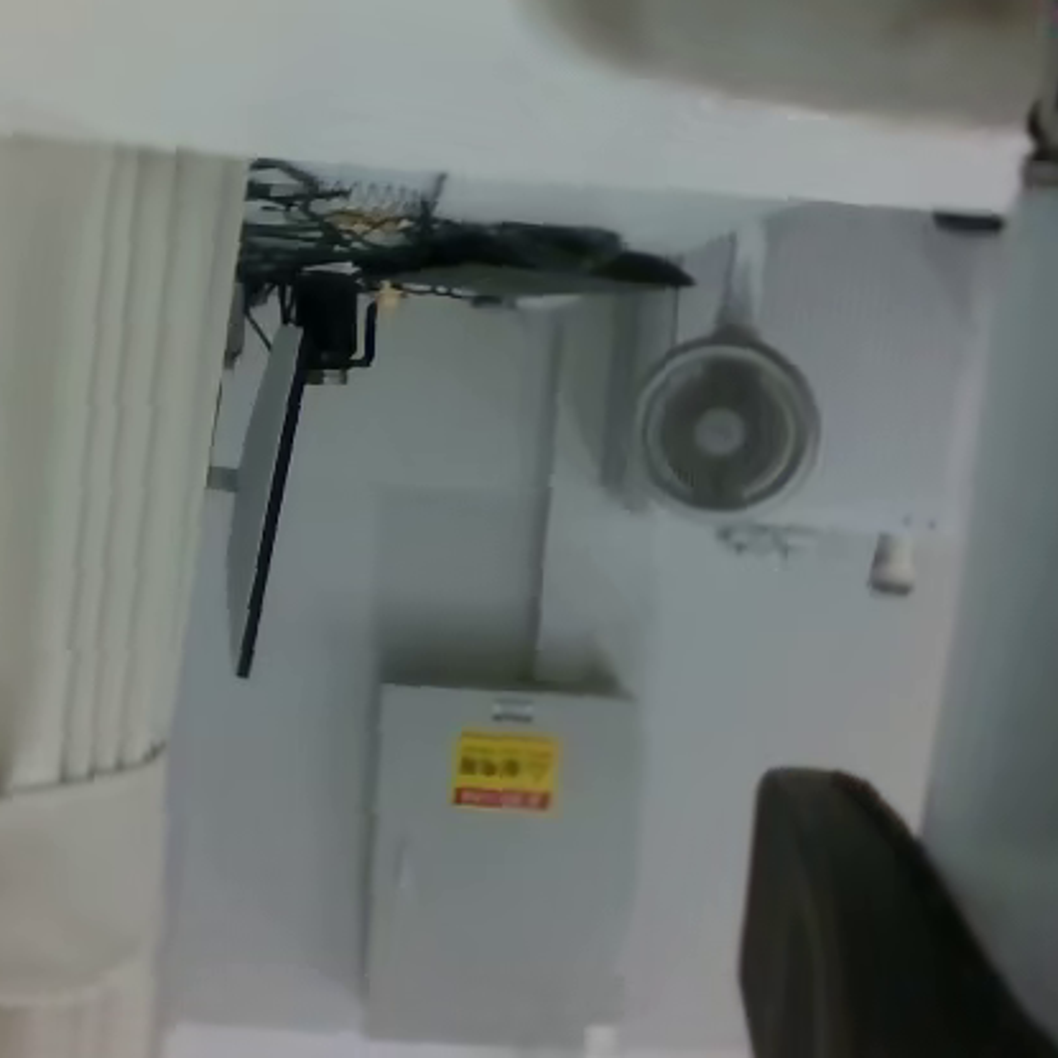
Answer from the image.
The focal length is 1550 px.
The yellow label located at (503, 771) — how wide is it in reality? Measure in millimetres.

233mm.

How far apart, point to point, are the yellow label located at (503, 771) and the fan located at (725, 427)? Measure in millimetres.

982mm.

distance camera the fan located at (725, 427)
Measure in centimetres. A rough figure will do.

313cm.

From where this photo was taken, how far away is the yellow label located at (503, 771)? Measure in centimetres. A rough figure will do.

357cm.

